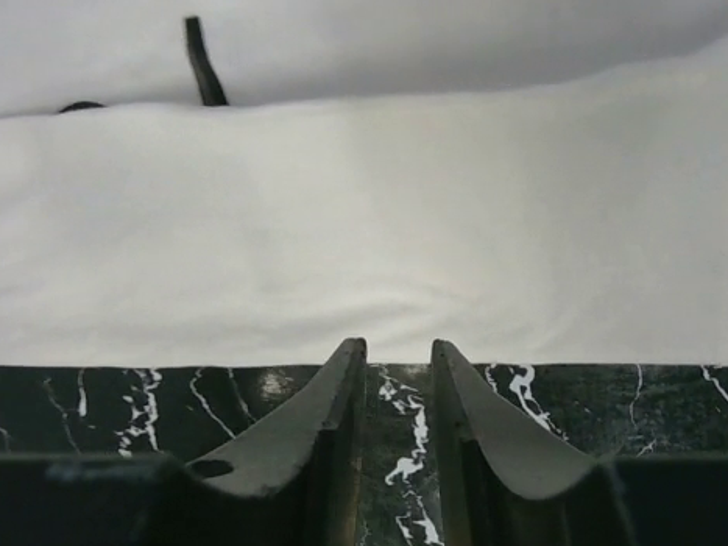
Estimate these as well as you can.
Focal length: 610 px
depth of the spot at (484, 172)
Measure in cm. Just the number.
21.9
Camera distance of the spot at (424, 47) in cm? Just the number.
20.9
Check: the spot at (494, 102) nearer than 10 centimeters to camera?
No
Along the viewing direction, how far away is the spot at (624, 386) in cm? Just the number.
23.4
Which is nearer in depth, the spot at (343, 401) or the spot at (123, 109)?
spot at (343, 401)
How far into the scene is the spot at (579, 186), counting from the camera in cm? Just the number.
21.0
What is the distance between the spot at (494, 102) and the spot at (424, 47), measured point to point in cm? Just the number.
3.1
